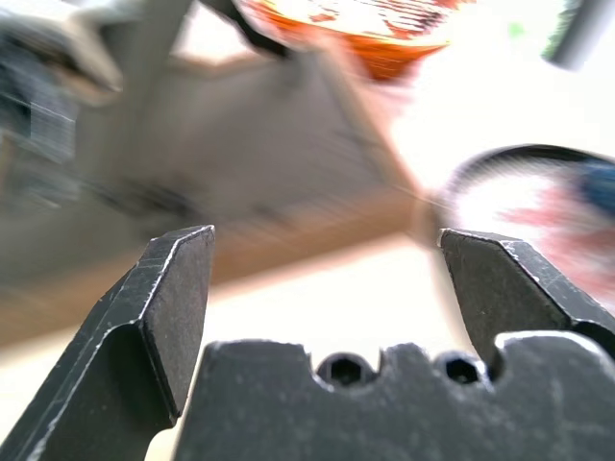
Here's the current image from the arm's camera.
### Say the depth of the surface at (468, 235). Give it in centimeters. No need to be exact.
9

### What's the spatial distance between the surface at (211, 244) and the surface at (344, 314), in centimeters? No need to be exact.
14

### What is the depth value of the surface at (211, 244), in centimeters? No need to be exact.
10

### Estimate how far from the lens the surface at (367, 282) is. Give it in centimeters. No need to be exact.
24

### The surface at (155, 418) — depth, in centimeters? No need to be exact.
7

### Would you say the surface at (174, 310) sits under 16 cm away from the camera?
Yes

